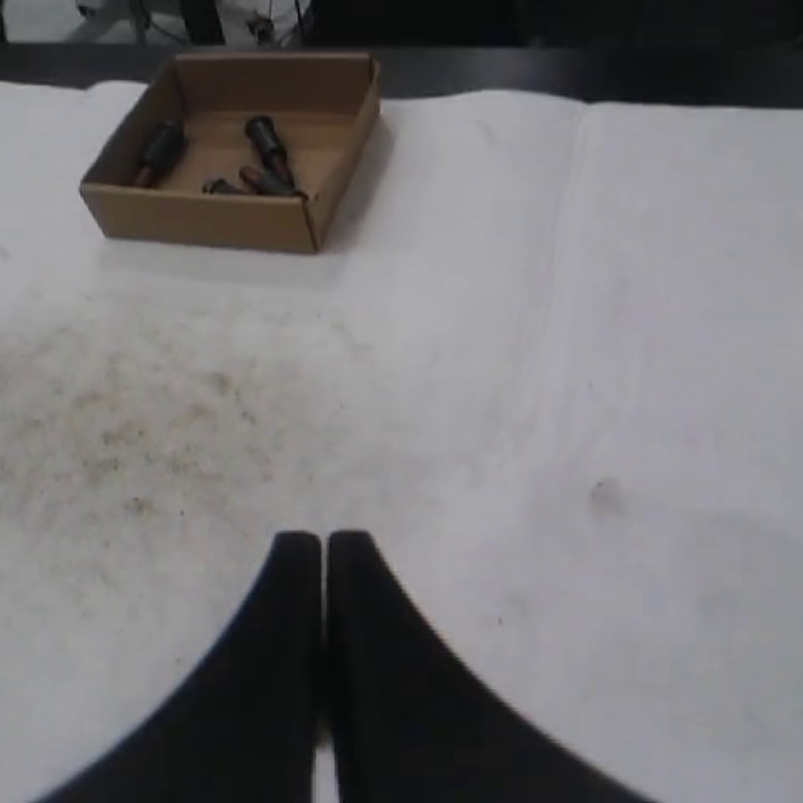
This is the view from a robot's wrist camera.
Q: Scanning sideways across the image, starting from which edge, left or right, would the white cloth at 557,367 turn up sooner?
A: Right.
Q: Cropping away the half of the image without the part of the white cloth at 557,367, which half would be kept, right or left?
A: Right.
